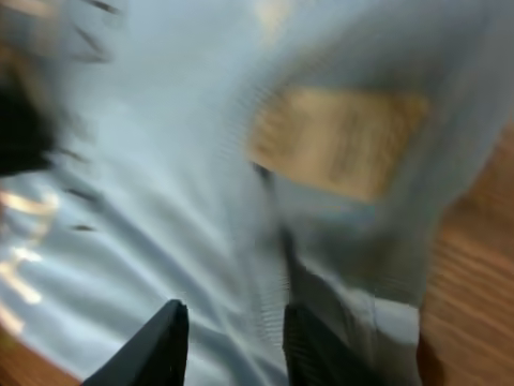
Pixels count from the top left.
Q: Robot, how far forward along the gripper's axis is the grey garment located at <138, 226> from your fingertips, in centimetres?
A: It's 6.0 centimetres.
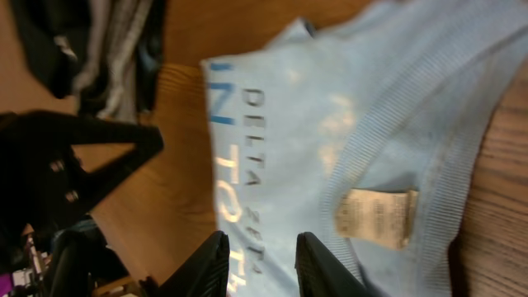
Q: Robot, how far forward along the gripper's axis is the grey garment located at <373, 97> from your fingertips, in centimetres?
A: It's 7.1 centimetres.
